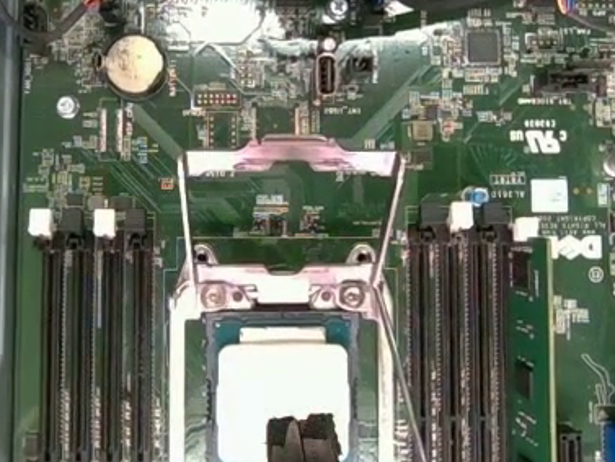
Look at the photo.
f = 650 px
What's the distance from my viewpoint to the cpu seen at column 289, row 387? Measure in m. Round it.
0.22 m
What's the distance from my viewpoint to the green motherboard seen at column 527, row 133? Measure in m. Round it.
0.23 m
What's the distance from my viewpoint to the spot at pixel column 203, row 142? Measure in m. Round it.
0.22 m
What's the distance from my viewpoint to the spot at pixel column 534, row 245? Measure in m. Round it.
0.21 m
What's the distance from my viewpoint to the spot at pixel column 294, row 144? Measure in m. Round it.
0.22 m
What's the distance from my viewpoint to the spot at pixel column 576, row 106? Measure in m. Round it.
0.24 m
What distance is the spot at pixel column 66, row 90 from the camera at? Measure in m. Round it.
0.22 m
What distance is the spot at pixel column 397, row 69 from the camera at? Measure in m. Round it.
0.23 m
